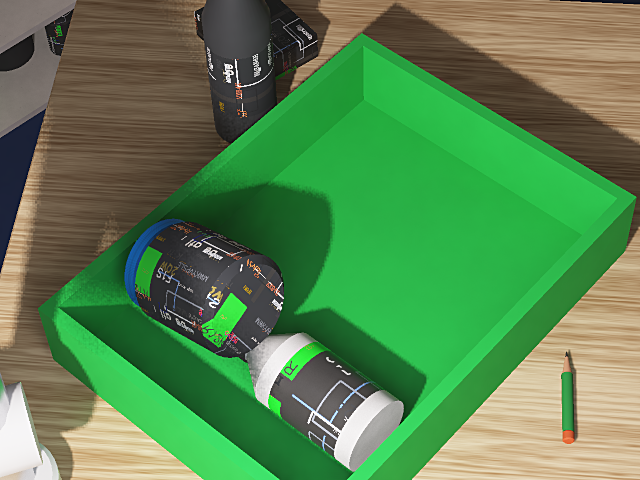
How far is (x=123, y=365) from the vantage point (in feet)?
3.917

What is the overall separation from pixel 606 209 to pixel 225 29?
358mm

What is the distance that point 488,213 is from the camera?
1.365 m

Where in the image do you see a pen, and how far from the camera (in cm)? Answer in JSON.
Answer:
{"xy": [567, 403], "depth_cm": 123.7}

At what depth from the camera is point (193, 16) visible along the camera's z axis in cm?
153.1

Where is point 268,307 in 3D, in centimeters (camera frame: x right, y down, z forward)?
(-4.0, 5.3, 120.7)

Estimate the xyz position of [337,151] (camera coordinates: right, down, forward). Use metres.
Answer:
(0.016, -0.081, 1.414)

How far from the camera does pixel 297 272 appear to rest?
4.371 ft

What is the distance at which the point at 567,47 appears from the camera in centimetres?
149.0

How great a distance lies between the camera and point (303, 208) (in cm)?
137.5

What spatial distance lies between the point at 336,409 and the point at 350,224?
9.31 inches

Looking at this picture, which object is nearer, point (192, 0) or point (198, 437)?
point (198, 437)

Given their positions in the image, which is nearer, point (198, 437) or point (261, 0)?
point (198, 437)

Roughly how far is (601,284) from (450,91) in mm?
215

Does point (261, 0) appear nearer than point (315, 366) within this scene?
No

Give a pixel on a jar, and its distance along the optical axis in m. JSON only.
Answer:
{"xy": [205, 286], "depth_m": 1.166}

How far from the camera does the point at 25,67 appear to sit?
2.597 m

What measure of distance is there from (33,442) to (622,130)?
24.85 inches

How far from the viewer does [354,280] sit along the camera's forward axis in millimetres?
1325
